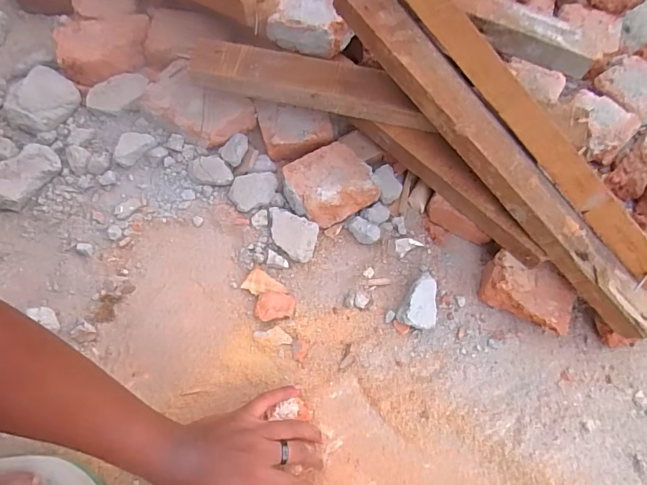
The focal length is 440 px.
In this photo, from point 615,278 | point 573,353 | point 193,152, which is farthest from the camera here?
point 193,152

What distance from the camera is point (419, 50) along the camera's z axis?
500 millimetres

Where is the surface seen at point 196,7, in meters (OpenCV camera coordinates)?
(-0.193, -0.358, 0.672)

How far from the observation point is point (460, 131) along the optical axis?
0.496 m

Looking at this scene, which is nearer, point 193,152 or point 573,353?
point 573,353

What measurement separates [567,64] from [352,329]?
44.7 centimetres

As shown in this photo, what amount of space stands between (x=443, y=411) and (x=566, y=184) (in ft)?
0.997

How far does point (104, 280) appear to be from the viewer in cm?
58.7

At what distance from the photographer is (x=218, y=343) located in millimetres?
565

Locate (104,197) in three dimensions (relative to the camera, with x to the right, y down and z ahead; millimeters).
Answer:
(-314, -64, 633)

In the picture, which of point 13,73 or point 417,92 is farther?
point 13,73

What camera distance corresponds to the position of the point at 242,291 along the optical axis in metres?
0.589

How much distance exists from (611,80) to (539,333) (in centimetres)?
42.6

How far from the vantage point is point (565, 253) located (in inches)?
19.72

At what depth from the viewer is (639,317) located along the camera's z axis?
50.1 cm

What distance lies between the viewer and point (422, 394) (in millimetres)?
542

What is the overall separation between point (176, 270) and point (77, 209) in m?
0.171

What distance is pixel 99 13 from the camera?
0.715 metres

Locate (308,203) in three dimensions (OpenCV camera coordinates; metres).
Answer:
(-0.020, -0.053, 0.598)

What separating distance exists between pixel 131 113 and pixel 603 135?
2.331ft

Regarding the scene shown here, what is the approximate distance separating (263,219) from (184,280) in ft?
0.441

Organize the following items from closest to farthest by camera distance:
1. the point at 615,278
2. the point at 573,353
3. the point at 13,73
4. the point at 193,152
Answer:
1. the point at 615,278
2. the point at 573,353
3. the point at 193,152
4. the point at 13,73

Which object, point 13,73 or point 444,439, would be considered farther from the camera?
point 13,73
